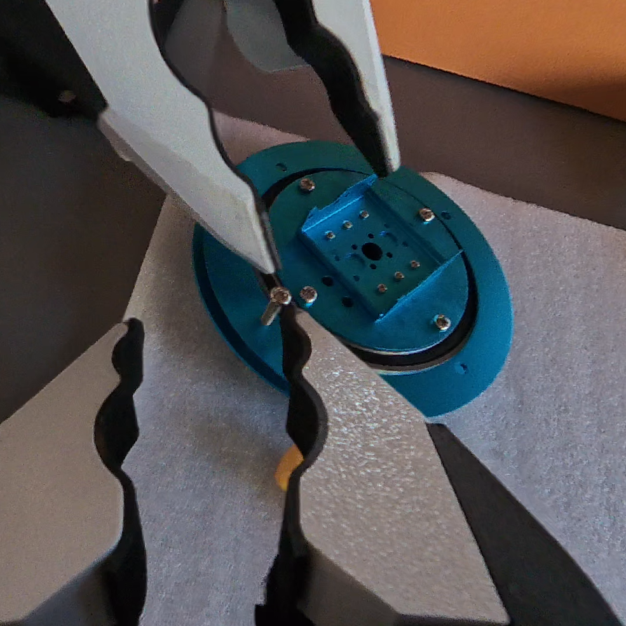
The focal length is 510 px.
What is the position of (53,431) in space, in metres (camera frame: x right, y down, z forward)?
(-0.047, 0.022, 0.084)

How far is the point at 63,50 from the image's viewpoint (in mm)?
120

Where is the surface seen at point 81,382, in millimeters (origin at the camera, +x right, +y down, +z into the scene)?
(-48, 15, 97)

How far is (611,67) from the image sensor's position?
306 mm

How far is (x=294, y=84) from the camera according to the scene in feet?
0.895

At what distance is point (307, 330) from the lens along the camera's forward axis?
12.4 centimetres

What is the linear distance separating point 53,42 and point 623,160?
29.5 centimetres

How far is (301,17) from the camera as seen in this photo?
0.152 meters

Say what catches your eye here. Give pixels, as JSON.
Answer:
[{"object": "small loose screw", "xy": [274, 303]}]

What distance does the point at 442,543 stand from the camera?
2.91 inches

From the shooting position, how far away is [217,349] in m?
0.185

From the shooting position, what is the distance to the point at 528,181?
0.286 meters
